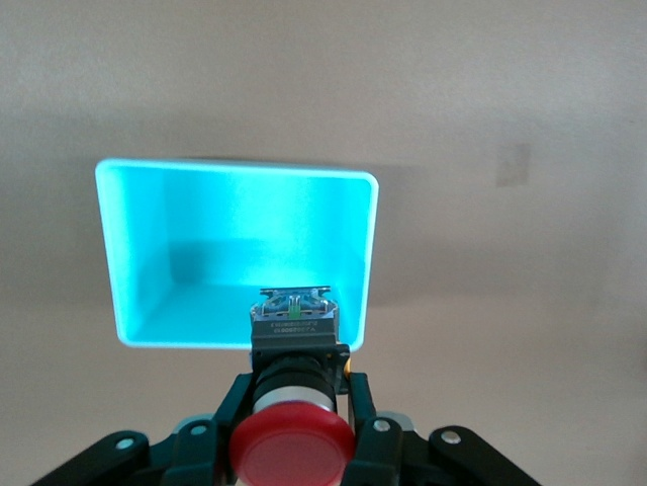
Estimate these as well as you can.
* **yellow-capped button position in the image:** Yellow-capped button not visible
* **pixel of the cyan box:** (142, 253)
